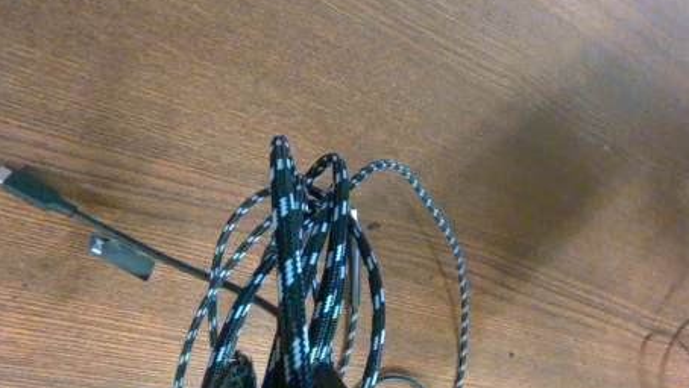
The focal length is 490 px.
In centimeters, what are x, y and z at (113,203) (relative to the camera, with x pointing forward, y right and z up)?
(24.7, -12.1, -0.5)

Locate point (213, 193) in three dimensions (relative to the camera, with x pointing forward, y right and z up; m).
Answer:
(0.279, -0.076, 0.000)

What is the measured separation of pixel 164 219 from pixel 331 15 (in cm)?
17.9

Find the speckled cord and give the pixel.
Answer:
[287, 244]

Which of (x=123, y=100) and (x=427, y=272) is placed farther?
(x=427, y=272)

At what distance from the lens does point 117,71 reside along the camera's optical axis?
0.26 m

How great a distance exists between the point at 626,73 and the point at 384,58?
316mm

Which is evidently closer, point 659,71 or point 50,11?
point 50,11

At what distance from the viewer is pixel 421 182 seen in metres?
0.37

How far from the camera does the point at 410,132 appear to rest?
36.7 cm

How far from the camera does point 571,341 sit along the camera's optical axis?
44.7cm

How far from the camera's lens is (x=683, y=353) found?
1.799 ft

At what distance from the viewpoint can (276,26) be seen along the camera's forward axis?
12.38 inches

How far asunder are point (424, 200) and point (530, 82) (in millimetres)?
168

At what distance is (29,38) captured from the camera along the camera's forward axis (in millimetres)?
233

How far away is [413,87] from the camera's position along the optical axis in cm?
37.4

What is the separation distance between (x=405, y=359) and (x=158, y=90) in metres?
0.24

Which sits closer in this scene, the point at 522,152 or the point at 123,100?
the point at 123,100
